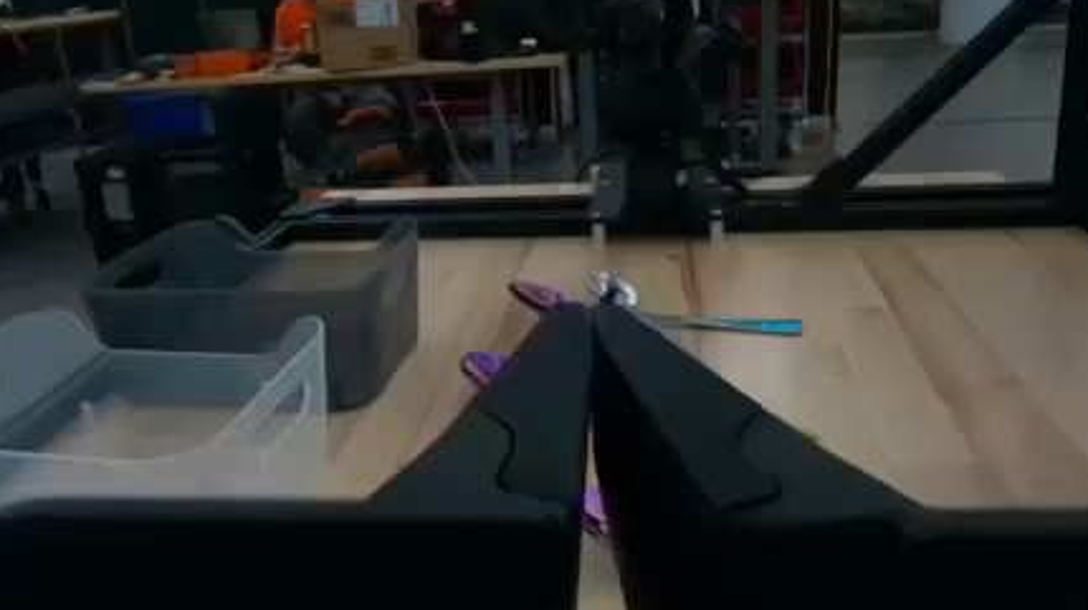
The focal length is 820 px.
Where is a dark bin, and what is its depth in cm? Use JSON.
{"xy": [173, 310], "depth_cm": 50.1}
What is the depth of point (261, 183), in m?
3.093
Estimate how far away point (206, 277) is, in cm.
61.9
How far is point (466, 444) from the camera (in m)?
0.067
